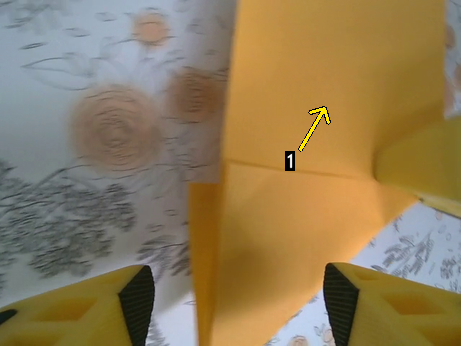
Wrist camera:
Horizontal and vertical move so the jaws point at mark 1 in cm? 4.0 cm right / 4.2 cm up
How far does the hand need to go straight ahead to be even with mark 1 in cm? About 6.1 cm
